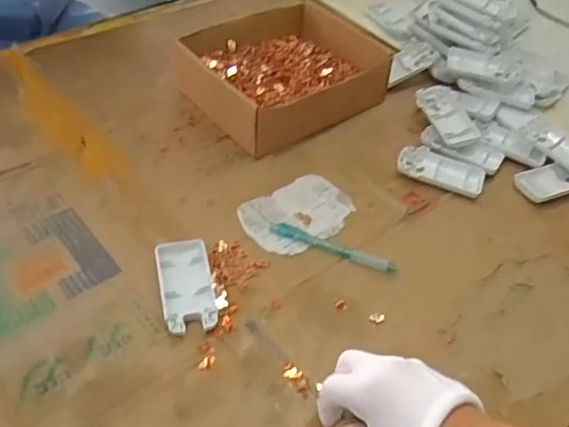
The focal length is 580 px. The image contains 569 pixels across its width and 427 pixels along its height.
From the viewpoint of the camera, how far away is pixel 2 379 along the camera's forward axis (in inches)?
17.55

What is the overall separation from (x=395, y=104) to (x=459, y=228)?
20.4 cm

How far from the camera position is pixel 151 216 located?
56.9cm

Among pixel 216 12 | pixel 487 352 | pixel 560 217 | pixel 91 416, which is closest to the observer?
pixel 91 416

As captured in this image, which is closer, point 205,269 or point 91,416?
point 91,416

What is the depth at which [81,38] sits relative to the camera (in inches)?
31.17

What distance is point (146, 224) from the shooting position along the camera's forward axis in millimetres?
563

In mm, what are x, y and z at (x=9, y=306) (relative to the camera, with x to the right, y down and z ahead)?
(-232, 79, 489)

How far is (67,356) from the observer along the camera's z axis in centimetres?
46.3

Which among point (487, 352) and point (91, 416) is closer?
point (91, 416)

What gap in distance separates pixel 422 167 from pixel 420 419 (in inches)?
13.44

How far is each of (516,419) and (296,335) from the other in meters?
0.19

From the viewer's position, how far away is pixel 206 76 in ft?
2.08

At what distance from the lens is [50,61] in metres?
0.73

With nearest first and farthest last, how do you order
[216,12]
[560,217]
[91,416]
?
1. [91,416]
2. [560,217]
3. [216,12]

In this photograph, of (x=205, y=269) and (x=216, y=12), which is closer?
(x=205, y=269)

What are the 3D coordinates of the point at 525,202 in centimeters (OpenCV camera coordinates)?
(26.5, -1.2, 62.9)

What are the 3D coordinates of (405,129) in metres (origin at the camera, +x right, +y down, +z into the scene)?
(0.146, -0.103, 0.696)

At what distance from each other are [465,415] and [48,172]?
467 millimetres

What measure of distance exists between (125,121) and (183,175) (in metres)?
0.11

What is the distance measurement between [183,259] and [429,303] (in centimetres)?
23.1

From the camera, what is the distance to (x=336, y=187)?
0.62 meters

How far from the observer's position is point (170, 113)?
68.6cm
